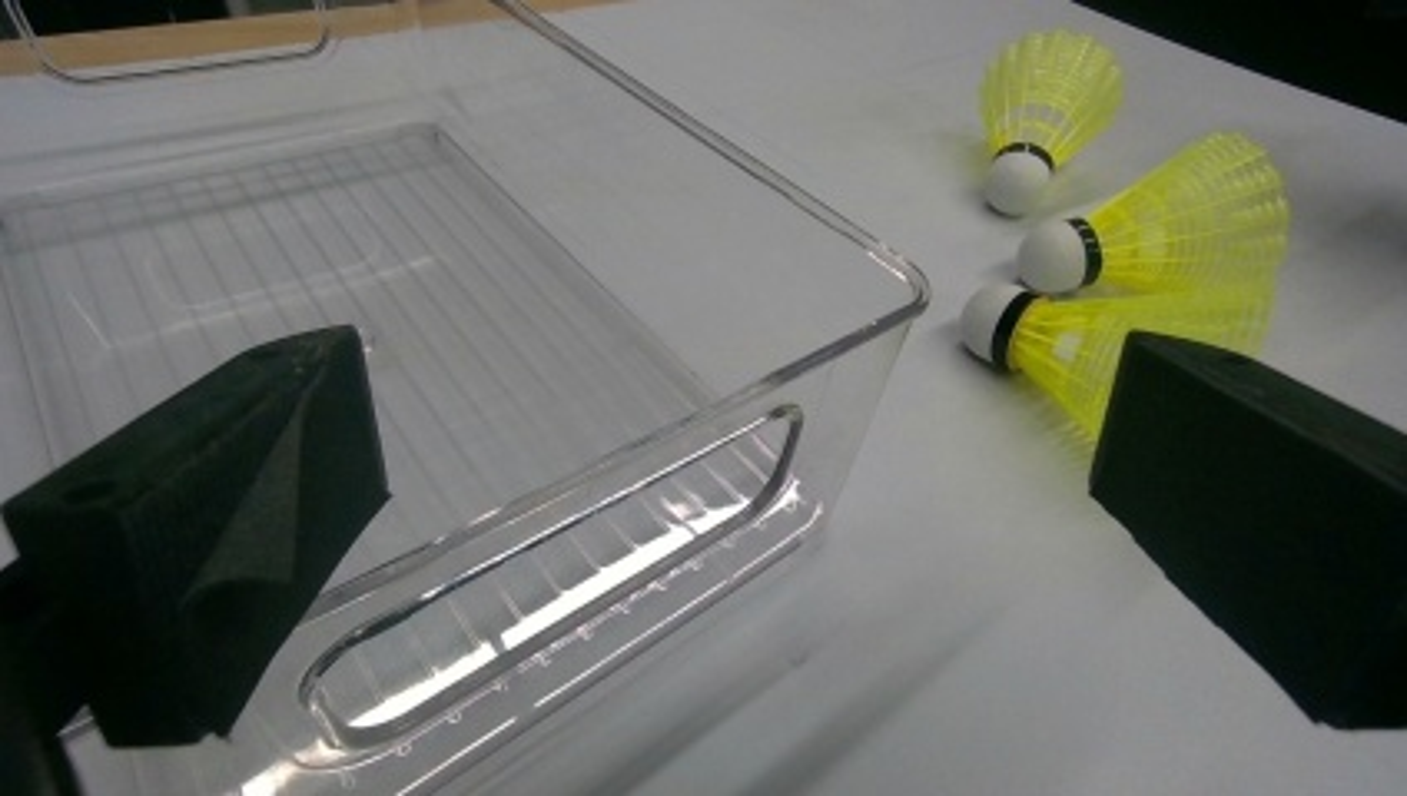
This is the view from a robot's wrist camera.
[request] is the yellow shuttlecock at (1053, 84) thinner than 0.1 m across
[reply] Yes.
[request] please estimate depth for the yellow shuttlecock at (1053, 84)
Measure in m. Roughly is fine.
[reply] Approximately 0.32 m.
